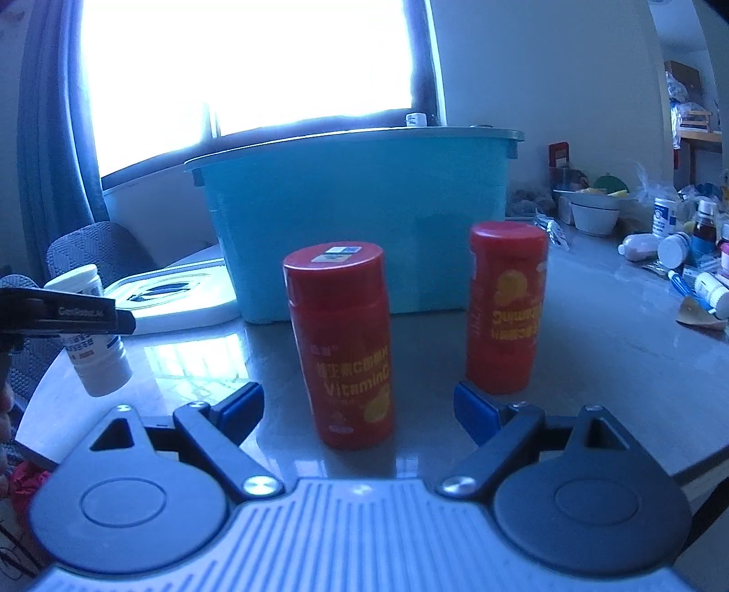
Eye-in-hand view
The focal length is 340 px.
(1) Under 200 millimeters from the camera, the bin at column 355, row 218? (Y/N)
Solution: N
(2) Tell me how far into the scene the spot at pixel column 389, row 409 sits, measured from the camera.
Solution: 180 millimeters
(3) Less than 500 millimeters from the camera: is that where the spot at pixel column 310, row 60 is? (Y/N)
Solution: N
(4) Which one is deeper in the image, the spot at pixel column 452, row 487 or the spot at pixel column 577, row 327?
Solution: The spot at pixel column 577, row 327
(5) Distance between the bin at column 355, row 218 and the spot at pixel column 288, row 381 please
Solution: 142 millimeters
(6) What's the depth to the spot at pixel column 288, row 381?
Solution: 244 millimeters
